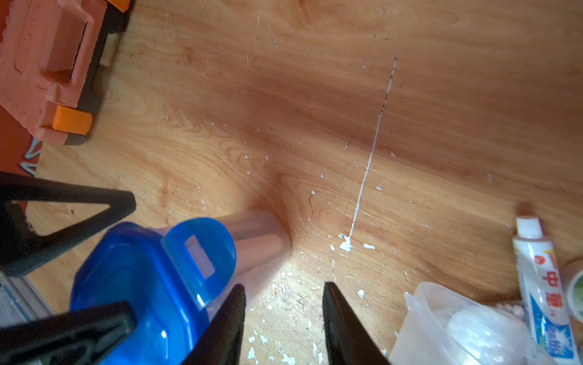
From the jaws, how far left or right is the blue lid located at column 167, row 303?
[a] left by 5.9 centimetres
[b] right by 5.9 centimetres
a
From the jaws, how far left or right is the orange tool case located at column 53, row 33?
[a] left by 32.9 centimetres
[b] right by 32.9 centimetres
a
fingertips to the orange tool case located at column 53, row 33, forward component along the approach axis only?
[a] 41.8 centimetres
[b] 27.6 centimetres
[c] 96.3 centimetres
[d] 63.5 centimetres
b
